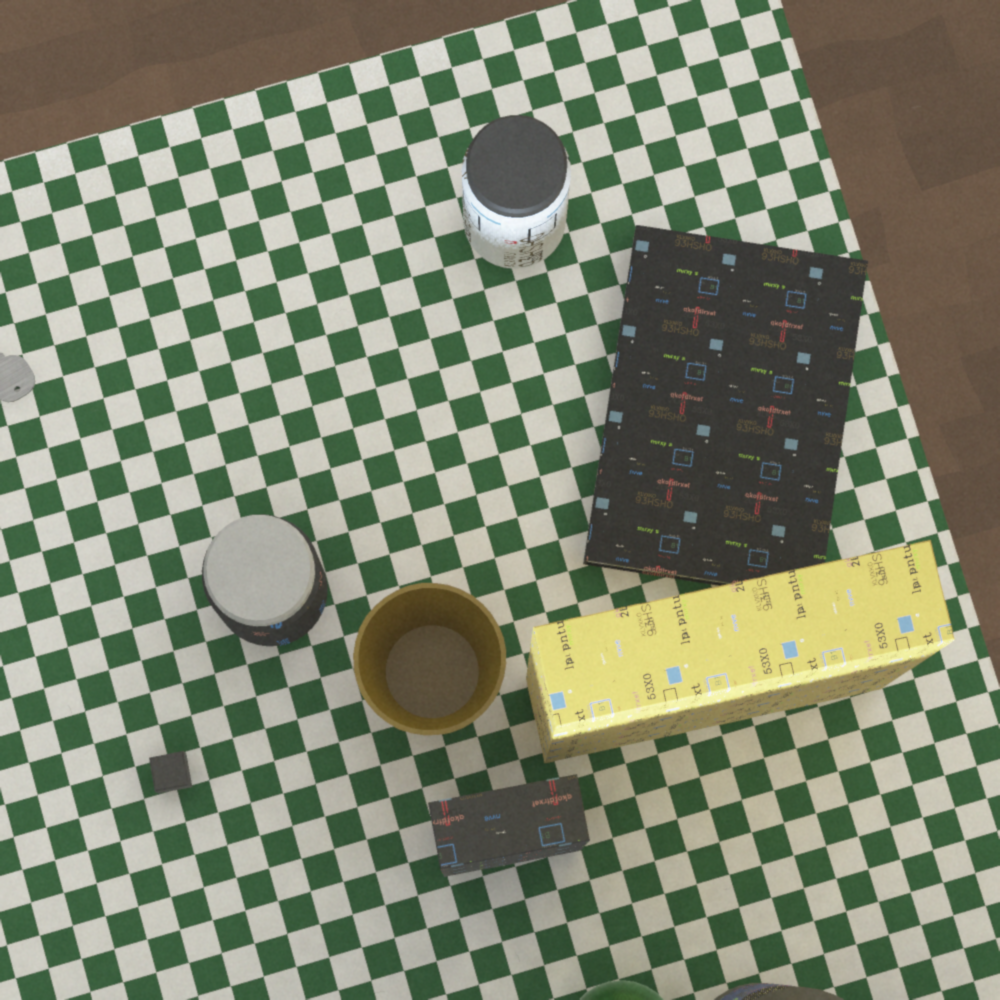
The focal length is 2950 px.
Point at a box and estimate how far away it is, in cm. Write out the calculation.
Position in the image: (509, 825)
Opposite edges: (435, 839), (583, 811)
Apparent size = sqrt((583 - 435)^2 + (839 - 811)^2) = 151 px
True size ≈ 8.2 cm
Distance = focal length * true size / apparent size = 2950 * 8.2 / 151 = 160.2 cm
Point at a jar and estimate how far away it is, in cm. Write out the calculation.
Position in the image: (515, 191)
Opposite edges: (462, 191), (568, 191)
Apparent size = 568 - 462 = 106 px
True size ≈ 6.2 cm
Distance = focal length * true size / apparent size = 2950 * 6.2 / 106 = 172.5 cm
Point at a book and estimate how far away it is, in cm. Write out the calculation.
Position in the image: (725, 409)
Opposite edges: (609, 394), (843, 430)
Apparent size = sqrt((843 - 609)^2 + (430 - 394)^2) = 237 px
True size ≈ 14.5 cm
Distance = focal length * true size / apparent size = 2950 * 14.5 / 237 = 180.5 cm
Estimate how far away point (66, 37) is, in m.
2.70
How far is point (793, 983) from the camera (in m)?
1.77
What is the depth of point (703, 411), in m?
1.80
